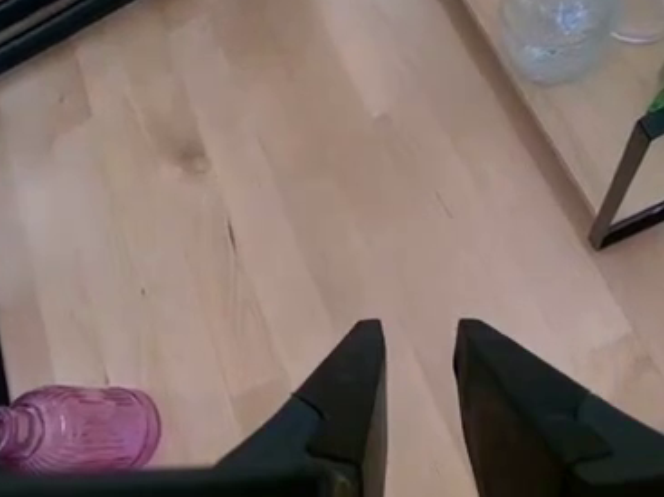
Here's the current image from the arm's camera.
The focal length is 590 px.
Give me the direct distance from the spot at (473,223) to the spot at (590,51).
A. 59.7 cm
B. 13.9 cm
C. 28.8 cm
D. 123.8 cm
B.
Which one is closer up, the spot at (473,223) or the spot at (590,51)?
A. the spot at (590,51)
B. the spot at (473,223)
A.
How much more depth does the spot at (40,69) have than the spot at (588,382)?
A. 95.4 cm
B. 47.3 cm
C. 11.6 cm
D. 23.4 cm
D.
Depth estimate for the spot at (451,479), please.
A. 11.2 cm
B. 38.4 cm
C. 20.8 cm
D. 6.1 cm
B.
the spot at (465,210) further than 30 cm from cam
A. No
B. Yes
B.
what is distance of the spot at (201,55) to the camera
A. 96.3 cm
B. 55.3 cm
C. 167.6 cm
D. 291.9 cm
B.
